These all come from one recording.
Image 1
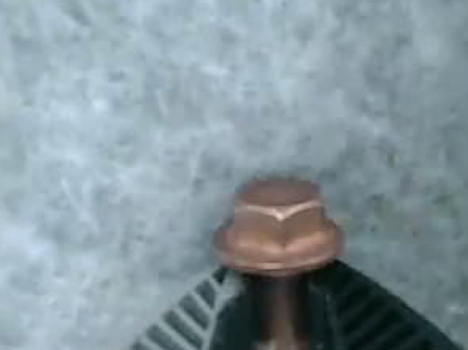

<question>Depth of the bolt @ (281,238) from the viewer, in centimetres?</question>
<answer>10.8 centimetres</answer>
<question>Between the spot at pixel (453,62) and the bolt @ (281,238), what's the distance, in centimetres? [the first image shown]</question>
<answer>4.4 centimetres</answer>
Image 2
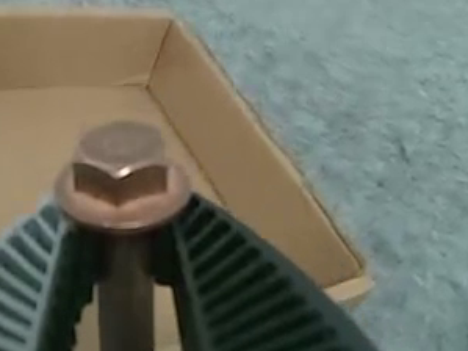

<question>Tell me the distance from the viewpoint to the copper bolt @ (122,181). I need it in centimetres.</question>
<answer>10.4 centimetres</answer>
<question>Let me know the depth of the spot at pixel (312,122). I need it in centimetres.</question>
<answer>38.0 centimetres</answer>
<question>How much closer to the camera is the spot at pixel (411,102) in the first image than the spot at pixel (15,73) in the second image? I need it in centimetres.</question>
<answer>16.4 centimetres</answer>
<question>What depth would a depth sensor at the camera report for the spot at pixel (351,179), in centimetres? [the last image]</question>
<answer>35.7 centimetres</answer>
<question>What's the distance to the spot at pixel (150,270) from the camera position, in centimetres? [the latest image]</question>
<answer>11.5 centimetres</answer>
